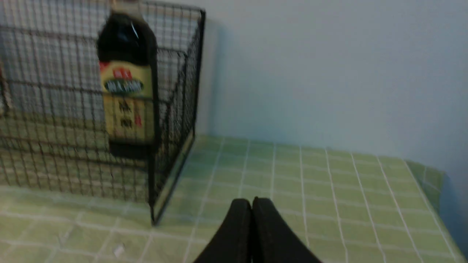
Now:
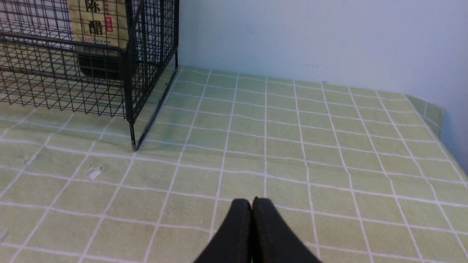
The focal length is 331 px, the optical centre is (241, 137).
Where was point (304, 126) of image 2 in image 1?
[307, 197]
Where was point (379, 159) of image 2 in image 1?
[376, 233]
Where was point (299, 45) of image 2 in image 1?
[303, 117]
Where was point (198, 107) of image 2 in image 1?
[211, 179]
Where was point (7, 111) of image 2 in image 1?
[45, 187]
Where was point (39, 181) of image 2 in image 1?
[72, 259]
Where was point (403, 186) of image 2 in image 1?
[397, 262]
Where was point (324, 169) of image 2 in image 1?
[323, 244]
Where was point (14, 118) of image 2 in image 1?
[51, 194]
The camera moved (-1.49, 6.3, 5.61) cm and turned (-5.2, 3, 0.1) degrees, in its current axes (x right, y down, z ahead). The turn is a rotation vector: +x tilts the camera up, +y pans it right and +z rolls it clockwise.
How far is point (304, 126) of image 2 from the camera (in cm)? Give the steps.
Match in image 1: (307, 197)
Lens distortion: small
Corrected for the turn = (307, 197) rotated by (5.2, -3, -0.1) degrees = (289, 166)
Shift in y = 166 - 126 = 40 px
Pixels from centre = 166 - 137 = 29 px
Depth = (focal length * move down - pixels from centre * move ahead) / shift = (331 * 6.3 - 29 * 5.61) / 40 = (2085.3 - 162.69) / 40 = 1922.61 / 40 = 48.1 cm
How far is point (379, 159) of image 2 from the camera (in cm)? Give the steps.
Match in image 1: (376, 233)
Lens distortion: small
Corrected for the turn = (376, 233) rotated by (5.2, -3, -0.1) degrees = (354, 199)
Shift in y = 199 - 159 = 40 px
Pixels from centre = 199 - 137 = 62 px
Depth = (focal length * move down - pixels from centre * move ahead) / shift = (331 * 6.3 - 62 * 5.61) / 40 = (2085.3 - 347.82) / 40 = 1737.48 / 40 = 43.4 cm
